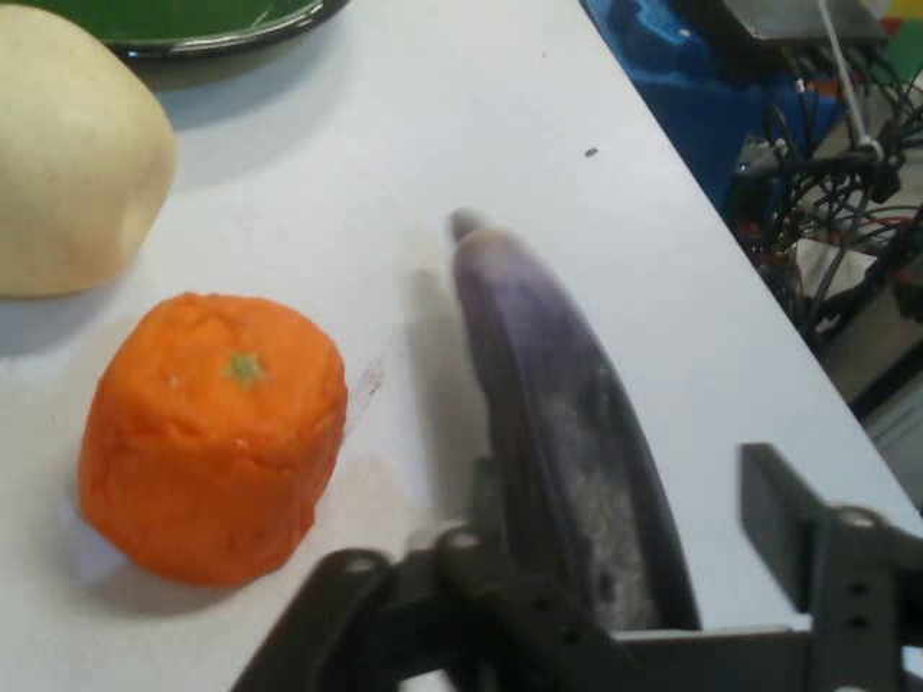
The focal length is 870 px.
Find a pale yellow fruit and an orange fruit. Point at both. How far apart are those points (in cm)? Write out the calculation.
Pale yellow fruit: at (64, 152), depth ≈ 21.1 cm
Orange fruit: at (218, 431), depth ≈ 18.4 cm
Offset across the image ≈ 7.8 cm
Depth offset = 21.1 - 18.4 = 2.7 cm
Straight-line distance = √(offset across the image² + depth offset²) = √(7.8² + 2.7²) = 8.3 cm
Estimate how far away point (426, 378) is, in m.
0.273
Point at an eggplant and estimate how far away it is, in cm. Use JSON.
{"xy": [548, 362], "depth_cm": 23.0}
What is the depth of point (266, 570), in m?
0.214
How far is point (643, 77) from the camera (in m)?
0.908
